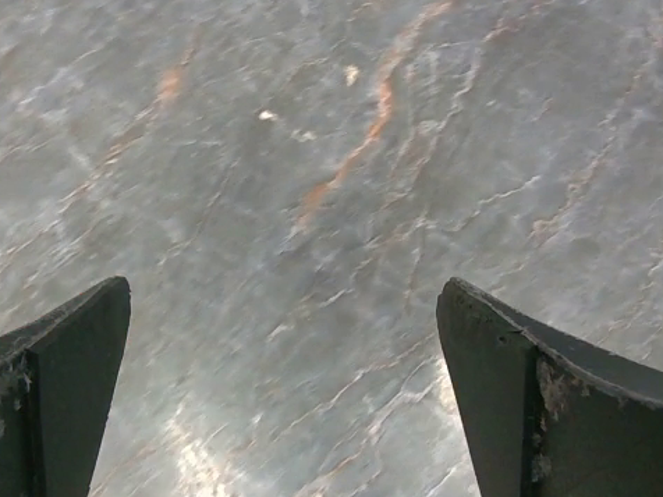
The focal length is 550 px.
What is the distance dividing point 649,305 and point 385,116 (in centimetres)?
15.0

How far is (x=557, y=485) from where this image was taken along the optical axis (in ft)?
0.297

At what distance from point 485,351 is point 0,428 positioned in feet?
0.302

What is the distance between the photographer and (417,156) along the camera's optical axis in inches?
10.68

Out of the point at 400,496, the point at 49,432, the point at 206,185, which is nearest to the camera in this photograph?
the point at 49,432

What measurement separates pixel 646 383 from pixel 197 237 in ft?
0.730

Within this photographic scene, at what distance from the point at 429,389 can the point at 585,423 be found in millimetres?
181

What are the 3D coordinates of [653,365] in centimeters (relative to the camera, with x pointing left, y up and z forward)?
(-14.3, -5.2, 25.5)

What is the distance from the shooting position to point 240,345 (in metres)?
0.265

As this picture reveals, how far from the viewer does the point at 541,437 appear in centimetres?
9.6

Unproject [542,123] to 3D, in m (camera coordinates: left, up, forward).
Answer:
(-0.102, 0.061, 0.270)

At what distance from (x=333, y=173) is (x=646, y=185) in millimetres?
147

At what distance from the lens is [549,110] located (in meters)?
0.270

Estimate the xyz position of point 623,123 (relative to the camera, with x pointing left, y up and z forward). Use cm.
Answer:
(-13.9, 6.0, 26.8)

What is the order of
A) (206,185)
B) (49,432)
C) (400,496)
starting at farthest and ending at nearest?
(206,185) → (400,496) → (49,432)

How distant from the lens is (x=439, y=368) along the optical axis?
10.21 inches

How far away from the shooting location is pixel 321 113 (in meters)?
0.276

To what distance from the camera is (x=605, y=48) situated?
272mm

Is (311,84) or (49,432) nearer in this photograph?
(49,432)

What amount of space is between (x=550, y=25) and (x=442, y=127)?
0.075 metres

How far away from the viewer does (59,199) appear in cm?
27.8

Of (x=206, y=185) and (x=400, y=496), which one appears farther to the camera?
(x=206, y=185)
